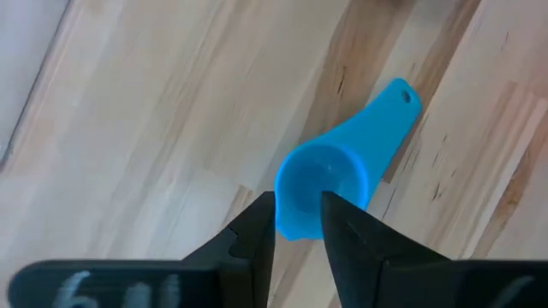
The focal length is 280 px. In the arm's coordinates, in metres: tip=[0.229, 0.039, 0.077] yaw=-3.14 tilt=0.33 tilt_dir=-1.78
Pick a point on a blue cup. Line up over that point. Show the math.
Blue cup: at (337, 163)
Where the gripper would land: (285, 184)
Offset right in the image ~ 0.036 m
Offset up in the image ~ 0.012 m
Image right, in the arm's axes = (cos(yaw), sin(yaw)) = (cos(-3.14), sin(-3.14)) = (-1.000, -0.002)
Image up, in the arm's axes = (-sin(yaw), cos(yaw)) = (0.002, -1.000)
Move = offset right * image right + offset up * image up = 0.036 * (-1.000, -0.002) + 0.012 * (0.002, -1.000) = (-0.036, -0.012) m
New position = tip + move = (0.229, 0.039) + (-0.036, -0.012) = (0.193, 0.027) m
Length of the move = sqrt((-0.036)**2 + (-0.012)**2) = 0.038 m
Already lined up (within 0.02 m)? 0.038 >= 0.02, so no
